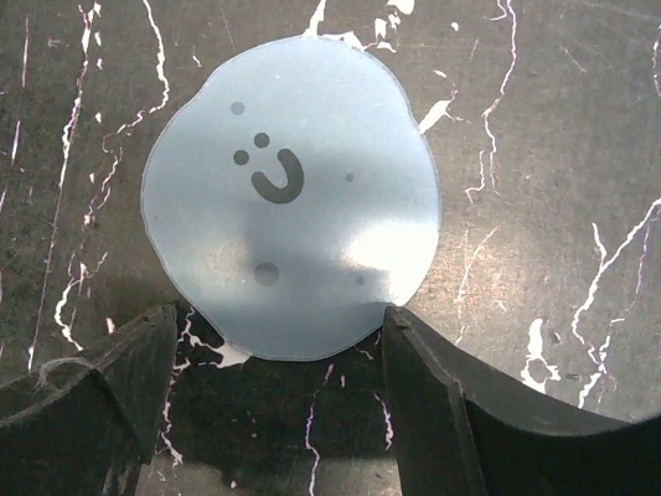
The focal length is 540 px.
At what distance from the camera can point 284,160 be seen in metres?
0.15

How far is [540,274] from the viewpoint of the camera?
0.514ft

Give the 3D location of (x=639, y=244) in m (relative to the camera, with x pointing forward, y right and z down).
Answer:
(0.158, 0.089, -0.001)

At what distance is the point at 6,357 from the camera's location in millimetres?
149

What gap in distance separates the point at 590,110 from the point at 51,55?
15.5cm

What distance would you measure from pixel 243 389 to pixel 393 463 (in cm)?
4.8

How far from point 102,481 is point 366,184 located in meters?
0.10

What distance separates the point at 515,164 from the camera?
15.6cm

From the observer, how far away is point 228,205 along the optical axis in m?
0.15

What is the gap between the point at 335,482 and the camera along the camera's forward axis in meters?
0.15

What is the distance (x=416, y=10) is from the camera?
0.507 ft

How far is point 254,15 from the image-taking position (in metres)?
0.15

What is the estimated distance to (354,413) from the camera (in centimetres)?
15.4

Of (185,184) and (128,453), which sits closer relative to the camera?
(128,453)

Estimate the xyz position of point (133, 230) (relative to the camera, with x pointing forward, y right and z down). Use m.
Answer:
(0.150, -0.056, -0.005)

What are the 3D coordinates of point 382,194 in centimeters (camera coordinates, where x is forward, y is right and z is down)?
(15.3, 1.4, -1.5)

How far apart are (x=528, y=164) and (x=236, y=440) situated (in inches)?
4.54

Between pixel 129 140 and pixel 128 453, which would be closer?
pixel 128 453

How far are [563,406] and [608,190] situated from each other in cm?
9.7

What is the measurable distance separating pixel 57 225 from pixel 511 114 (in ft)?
0.44
